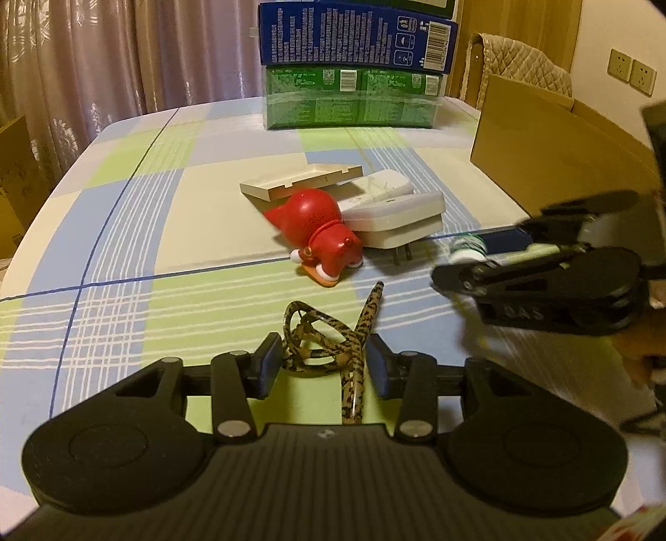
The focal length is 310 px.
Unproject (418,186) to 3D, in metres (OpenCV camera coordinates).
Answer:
(0.097, -0.083, 0.314)

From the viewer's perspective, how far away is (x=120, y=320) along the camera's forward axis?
18.2cm

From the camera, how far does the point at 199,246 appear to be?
237 mm

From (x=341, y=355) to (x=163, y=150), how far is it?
1.218 ft

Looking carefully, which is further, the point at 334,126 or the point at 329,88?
the point at 334,126

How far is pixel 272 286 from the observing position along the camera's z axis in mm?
212

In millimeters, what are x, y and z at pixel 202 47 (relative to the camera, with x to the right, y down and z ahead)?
(-517, -898, 982)

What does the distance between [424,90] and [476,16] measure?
0.37 meters

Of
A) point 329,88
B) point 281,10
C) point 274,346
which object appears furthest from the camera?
point 329,88

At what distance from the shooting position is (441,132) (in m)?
0.44

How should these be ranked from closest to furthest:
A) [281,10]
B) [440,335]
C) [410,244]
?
[440,335] → [410,244] → [281,10]

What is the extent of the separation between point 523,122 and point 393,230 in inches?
8.88

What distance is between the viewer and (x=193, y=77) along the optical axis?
1.06m

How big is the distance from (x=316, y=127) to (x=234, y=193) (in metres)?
0.19

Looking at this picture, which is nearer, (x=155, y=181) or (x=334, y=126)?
(x=155, y=181)

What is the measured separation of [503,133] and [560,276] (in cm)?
26.7

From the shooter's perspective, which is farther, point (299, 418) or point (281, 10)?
point (281, 10)

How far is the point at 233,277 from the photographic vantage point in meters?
0.22

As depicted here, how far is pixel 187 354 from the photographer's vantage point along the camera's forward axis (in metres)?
0.17

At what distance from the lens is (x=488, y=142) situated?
32.9cm

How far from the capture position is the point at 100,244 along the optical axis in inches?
9.15

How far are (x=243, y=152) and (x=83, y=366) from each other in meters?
0.29

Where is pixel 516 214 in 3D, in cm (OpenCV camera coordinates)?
(20.8, -5.4, 29.3)
